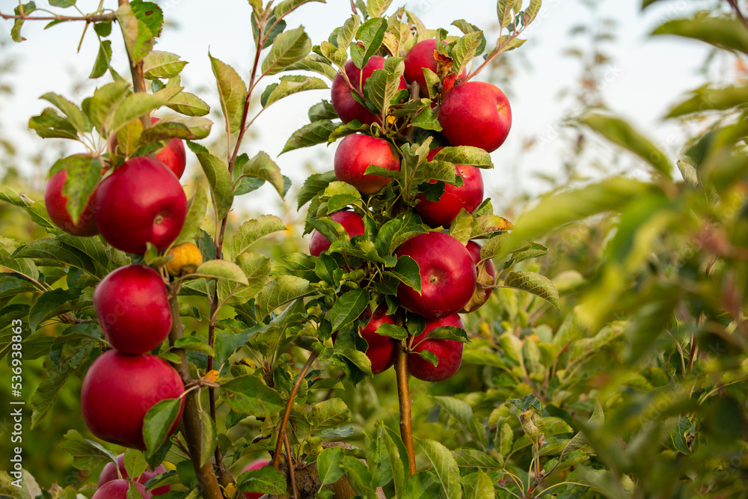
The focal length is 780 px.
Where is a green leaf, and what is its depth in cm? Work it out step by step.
Position in the image: (628, 140)
Endpoints: (586, 114), (672, 168)
Apparent size = √((672 − 586)² + (168 − 114)²) = 102 px
Physical size ≈ 5.9 cm
Distance from the camera = focal length × physical size ÷ apparent size = 780 × 5.9 ÷ 102 = 45.1 cm
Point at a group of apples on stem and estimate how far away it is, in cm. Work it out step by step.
Position in the image: (435, 245)
Endpoints: (420, 42), (426, 380)
Apparent size = √((426 − 420)² + (380 − 42)²) = 338 px
Physical size ≈ 32.1 cm
Distance from the camera = focal length × physical size ÷ apparent size = 780 × 32.1 ÷ 338 = 74.1 cm
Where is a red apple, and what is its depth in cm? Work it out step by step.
Position in the image: (126, 395)
Endpoints: (87, 426), (167, 363)
Apparent size = √((167 − 87)² + (426 − 363)²) = 102 px
Physical size ≈ 7.7 cm
Distance from the camera = focal length × physical size ÷ apparent size = 780 × 7.7 ÷ 102 = 58.9 cm
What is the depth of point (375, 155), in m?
0.726
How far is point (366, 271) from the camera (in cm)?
71.2
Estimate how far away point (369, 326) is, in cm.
72.0
